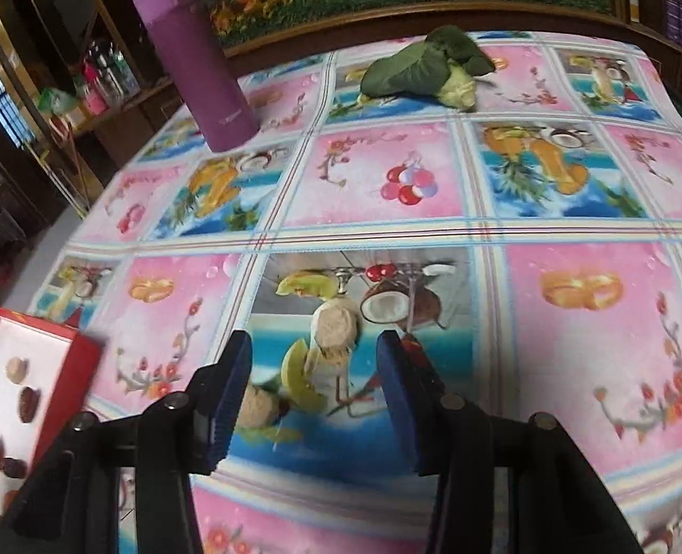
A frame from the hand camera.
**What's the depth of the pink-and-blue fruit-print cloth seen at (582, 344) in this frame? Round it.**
The depth is 5 inches.

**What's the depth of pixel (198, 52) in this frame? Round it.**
The depth is 10 inches.

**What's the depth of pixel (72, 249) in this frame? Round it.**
The depth is 11 inches.

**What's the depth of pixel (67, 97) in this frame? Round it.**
The depth is 44 inches.

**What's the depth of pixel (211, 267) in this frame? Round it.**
The depth is 9 inches.

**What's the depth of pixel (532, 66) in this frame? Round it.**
The depth is 11 inches.

